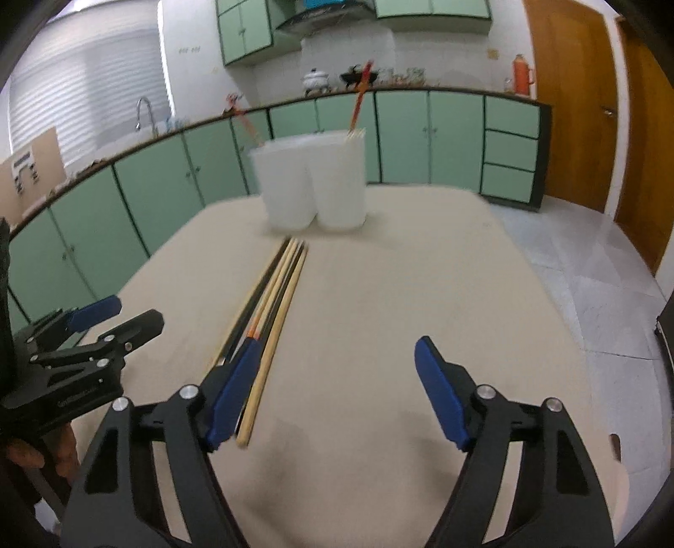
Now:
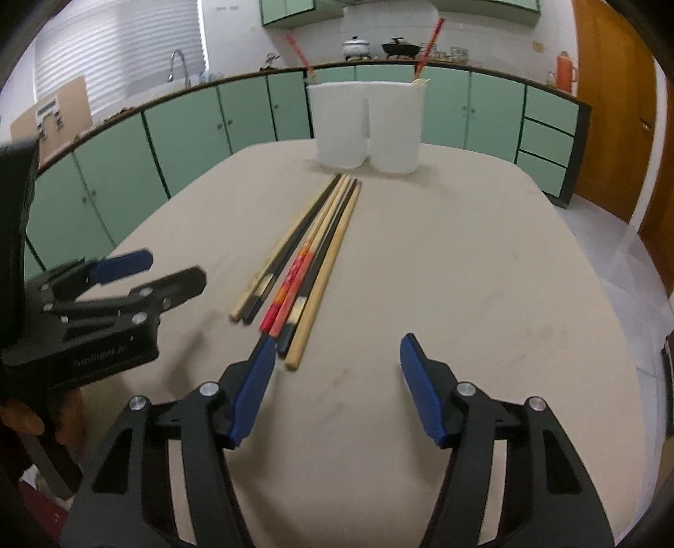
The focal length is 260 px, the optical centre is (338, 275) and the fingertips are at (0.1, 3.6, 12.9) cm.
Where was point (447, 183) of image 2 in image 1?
[397, 230]
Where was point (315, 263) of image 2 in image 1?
[261, 343]
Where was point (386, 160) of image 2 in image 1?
[332, 217]
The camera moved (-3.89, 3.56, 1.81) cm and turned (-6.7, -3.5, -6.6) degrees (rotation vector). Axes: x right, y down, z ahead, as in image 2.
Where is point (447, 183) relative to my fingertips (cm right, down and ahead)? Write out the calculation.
Match in image 1: (397, 230)
Lens distortion: too large to triangulate
Depth by eye ≈ 29.4 cm
Right of the camera ≈ 14.0 cm
Down from the camera ≈ -11.7 cm
Offset = (right, down, depth) - fingertips = (14.0, -11.7, 29.4) - (0.1, 3.6, 12.9) = (13.9, -15.3, 16.5) cm
Between the fingers? no
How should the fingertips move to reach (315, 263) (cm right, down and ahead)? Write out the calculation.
Match in image 1: (261, 343)
Lens distortion: too large to triangulate
Depth by eye ≈ 19.6 cm
Right of the camera = (x - centre x) * depth / focal length = (315 - 338) * 19.6 / 260 = -1.7 cm
Down from the camera = (y - centre y) * depth / focal length = (263 - 275) * 19.6 / 260 = -0.9 cm
Offset = (right, down, depth) - fingertips = (-1.7, -0.9, 19.6) - (0.1, 3.6, 12.9) = (-1.8, -4.5, 6.7) cm
Between the fingers? no
